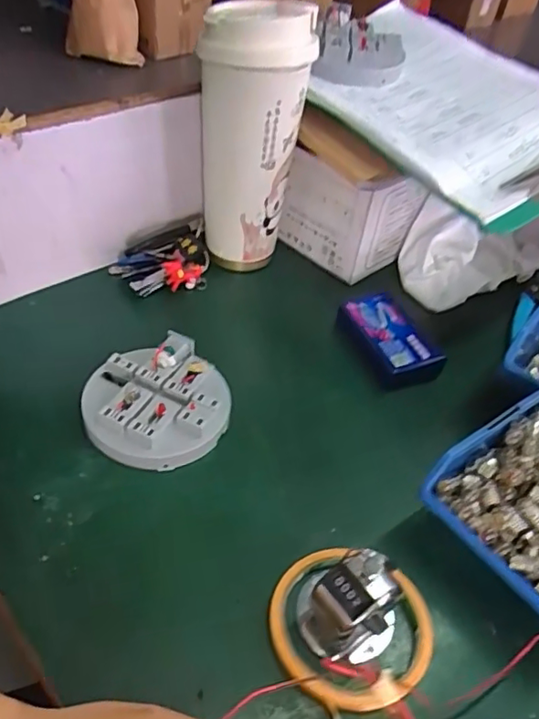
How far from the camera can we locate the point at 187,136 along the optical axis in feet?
1.74

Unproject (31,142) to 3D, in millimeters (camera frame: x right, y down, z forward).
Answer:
(-171, -152, 422)

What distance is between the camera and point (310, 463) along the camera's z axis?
0.39m

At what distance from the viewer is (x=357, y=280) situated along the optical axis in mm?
559

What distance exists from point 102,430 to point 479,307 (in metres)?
0.36

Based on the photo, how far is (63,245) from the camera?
0.49 meters

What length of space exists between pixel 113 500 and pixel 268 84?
1.025ft

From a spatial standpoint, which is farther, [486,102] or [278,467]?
[486,102]

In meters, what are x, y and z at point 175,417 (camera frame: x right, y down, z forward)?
(-0.065, 0.041, 0.392)

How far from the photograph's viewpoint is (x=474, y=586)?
13.53 inches

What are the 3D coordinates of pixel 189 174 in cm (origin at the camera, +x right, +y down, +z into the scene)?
(-7.6, -16.8, 55.3)

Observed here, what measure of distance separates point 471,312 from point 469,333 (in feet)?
0.10

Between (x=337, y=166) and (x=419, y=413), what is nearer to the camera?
(x=419, y=413)

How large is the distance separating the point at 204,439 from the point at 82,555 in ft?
0.36

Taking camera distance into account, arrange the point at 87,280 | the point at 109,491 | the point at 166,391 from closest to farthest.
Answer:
the point at 109,491
the point at 166,391
the point at 87,280

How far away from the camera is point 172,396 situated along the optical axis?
0.41 meters

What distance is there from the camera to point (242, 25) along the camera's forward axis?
0.44 m

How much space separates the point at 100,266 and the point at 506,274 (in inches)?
14.86

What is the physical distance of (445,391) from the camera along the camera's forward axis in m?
0.46

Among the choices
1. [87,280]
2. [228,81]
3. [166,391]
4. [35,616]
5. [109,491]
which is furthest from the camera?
[87,280]

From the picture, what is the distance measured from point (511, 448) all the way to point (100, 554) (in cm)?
26.0

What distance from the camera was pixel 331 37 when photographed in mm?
555

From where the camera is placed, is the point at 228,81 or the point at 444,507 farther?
the point at 228,81
